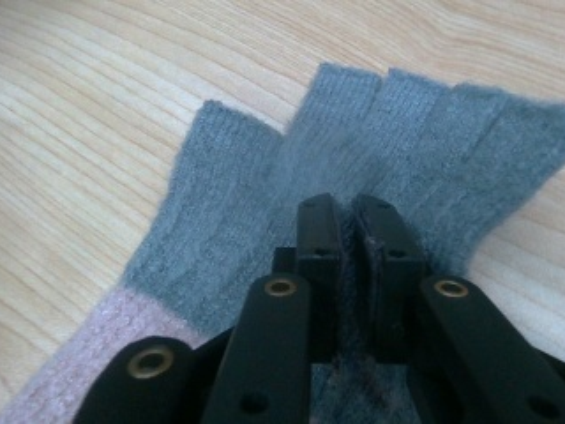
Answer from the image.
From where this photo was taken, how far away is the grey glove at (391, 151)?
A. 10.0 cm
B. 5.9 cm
A. 10.0 cm
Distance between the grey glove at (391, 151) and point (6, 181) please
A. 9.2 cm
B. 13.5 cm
B. 13.5 cm
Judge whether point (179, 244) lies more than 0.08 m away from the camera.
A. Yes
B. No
A. Yes
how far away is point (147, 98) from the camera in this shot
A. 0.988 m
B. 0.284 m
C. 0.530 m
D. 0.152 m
D. 0.152 m
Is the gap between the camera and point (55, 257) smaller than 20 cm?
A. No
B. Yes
B. Yes
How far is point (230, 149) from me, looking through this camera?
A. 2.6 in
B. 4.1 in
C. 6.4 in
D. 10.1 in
B. 4.1 in
